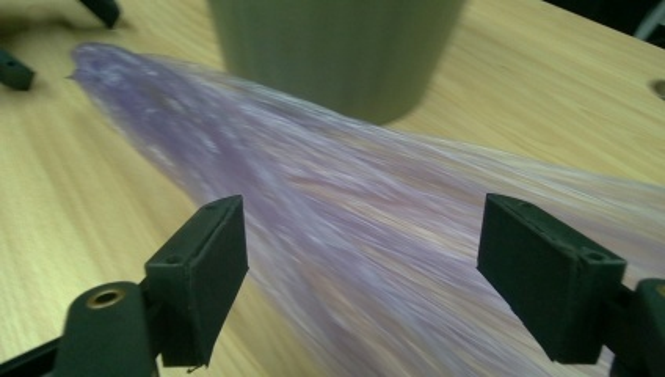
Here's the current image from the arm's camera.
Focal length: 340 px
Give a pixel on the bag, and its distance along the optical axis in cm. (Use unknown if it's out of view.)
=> (330, 219), 18.2 centimeters
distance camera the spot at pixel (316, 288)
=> The spot at pixel (316, 288) lies at roughly 15.7 centimeters from the camera.
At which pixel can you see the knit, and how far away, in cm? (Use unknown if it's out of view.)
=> unknown
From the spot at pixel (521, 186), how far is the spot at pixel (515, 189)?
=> Going straight from the spot at pixel (521, 186) to the spot at pixel (515, 189) covers 0.6 centimeters.
